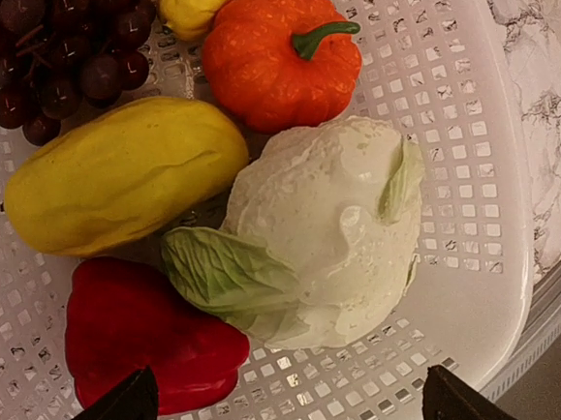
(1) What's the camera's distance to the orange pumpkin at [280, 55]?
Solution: about 13.3 cm
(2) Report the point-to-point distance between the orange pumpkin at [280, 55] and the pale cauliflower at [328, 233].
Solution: about 8.0 cm
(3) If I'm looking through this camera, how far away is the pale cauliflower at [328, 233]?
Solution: about 11.8 cm
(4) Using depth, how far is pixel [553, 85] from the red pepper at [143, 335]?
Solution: about 50.0 cm
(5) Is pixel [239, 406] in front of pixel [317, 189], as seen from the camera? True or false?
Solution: false
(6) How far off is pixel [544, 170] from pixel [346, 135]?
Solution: about 33.9 cm
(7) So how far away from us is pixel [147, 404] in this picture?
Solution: about 8.5 cm
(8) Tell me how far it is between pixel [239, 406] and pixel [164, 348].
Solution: about 6.6 cm
